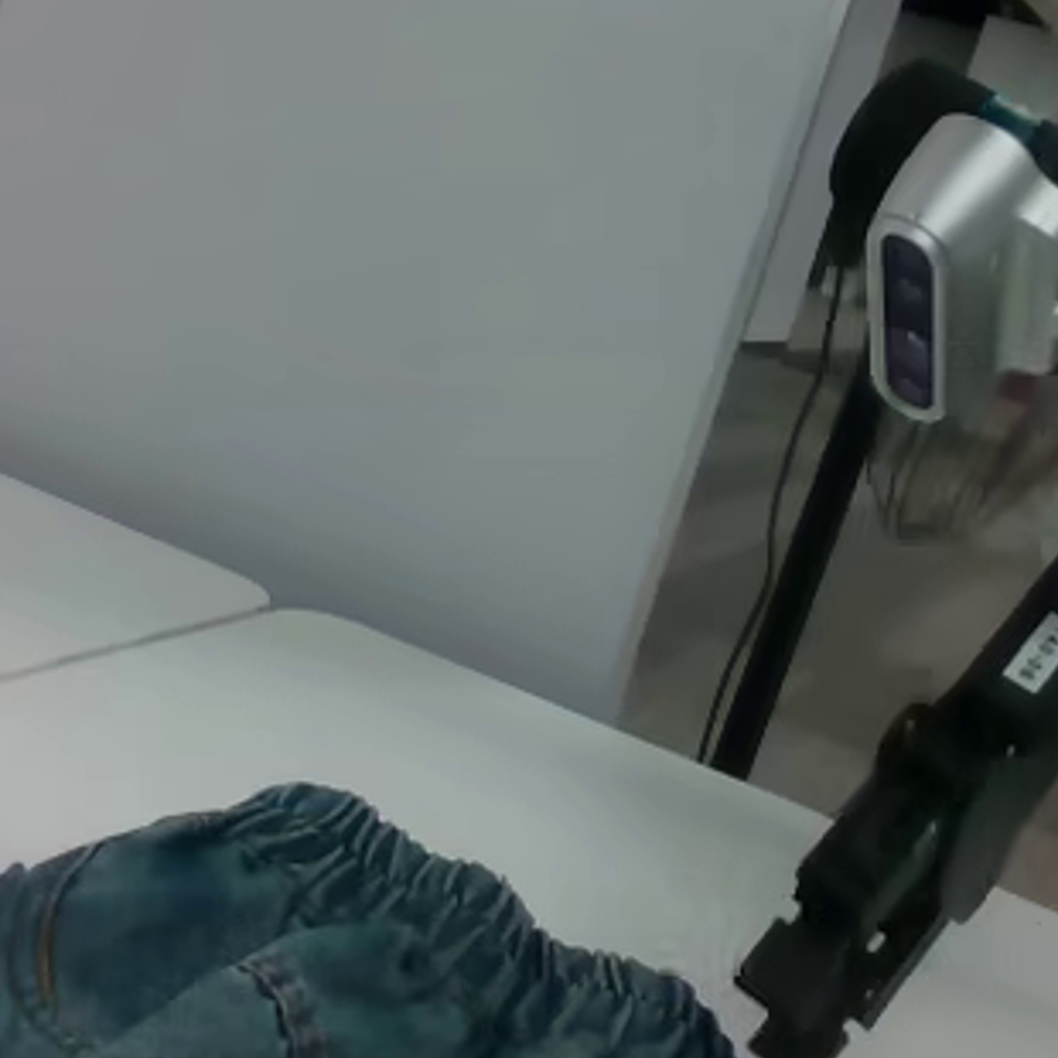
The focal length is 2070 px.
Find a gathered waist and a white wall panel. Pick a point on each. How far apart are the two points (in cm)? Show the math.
Gathered waist: pixel (476, 977), depth ≈ 47.9 cm
White wall panel: pixel (377, 114), depth ≈ 92.4 cm
Difference in the image plane ≈ 28.3 cm
Depth difference = 92.4 − 47.9 = 44.5 cm
Distance = √(difference in the image plane² + depth difference²) = √(28.3² + 44.5²) = 52.7 cm
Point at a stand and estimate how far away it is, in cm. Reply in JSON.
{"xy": [807, 561], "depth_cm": 172.5}
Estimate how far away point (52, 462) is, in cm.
99.7
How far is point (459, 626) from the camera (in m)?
0.929
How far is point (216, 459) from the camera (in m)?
0.965
